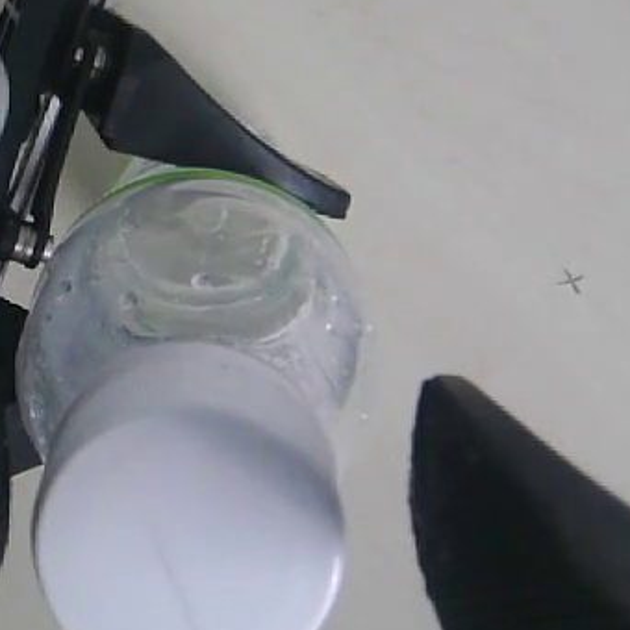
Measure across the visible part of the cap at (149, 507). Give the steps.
True size ≈ 3.7 cm
Opposite edges: (37, 507), (340, 507)
Size in the image = 340 - 37 = 303 px
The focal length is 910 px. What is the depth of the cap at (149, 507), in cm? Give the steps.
Distance = focal length * true size / size in the image = 910 * 3.7 / 303 = 11.1 cm
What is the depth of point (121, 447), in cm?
11.0
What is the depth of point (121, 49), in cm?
18.9
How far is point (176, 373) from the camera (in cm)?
11.8
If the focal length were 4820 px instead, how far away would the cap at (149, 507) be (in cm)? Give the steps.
Distance = focal length * true size / size in the image = 4820 * 3.7 / 303 = 58.9 cm
